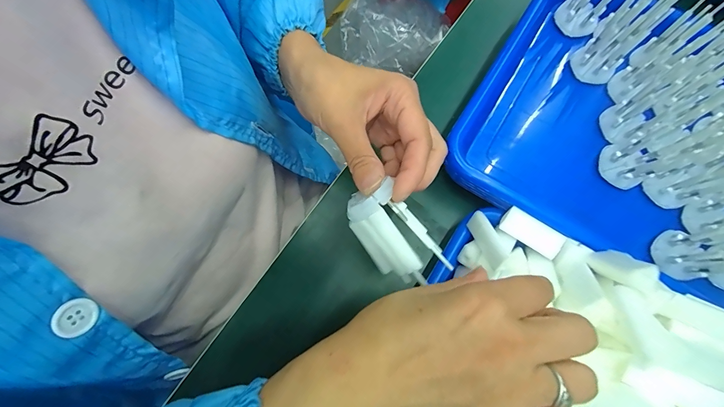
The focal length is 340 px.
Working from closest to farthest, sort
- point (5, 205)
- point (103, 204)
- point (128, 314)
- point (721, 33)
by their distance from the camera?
point (5, 205) < point (103, 204) < point (128, 314) < point (721, 33)

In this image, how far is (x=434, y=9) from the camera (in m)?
1.02

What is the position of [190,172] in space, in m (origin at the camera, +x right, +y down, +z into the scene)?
(-0.107, -0.020, 0.215)

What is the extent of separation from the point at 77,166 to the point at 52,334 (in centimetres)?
8.7

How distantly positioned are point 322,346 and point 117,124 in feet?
0.51

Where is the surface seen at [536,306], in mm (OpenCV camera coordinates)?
(91, 54, 179)

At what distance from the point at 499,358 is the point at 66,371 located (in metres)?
0.22

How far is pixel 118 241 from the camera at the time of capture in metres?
0.19

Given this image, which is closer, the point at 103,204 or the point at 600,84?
the point at 103,204

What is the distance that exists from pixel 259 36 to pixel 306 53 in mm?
61

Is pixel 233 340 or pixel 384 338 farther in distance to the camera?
pixel 233 340

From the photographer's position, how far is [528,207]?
0.877 ft

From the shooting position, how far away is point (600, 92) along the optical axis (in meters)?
0.32

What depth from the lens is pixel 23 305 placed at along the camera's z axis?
16.2 centimetres

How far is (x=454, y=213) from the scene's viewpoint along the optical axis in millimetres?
319

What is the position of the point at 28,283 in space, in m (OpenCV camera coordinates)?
(-0.159, 0.038, 0.164)

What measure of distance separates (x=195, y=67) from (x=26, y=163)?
9.1 cm

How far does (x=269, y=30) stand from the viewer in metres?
0.27

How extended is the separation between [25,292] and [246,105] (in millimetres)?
154

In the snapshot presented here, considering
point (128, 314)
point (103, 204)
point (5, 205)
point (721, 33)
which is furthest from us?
point (721, 33)

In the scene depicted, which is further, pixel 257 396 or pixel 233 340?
pixel 233 340

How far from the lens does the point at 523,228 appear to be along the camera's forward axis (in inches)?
10.58

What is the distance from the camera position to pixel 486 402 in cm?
15.5
